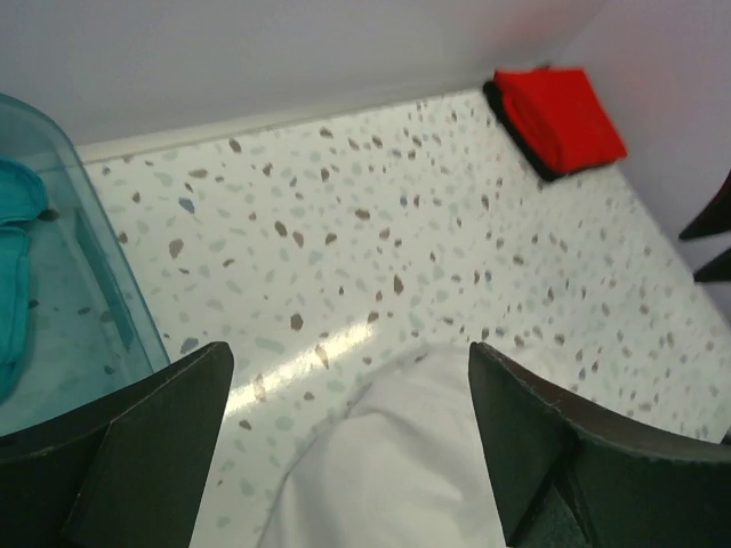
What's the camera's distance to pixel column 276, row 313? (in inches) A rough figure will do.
19 in from the camera.

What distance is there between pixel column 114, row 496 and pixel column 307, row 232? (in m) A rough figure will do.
Somewhere around 0.46 m.

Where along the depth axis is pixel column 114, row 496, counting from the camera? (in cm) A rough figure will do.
The depth is 8 cm.

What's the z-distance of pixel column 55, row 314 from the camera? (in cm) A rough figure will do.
I'd estimate 38 cm.

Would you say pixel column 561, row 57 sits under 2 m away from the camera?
Yes

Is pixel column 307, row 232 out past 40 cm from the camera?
Yes

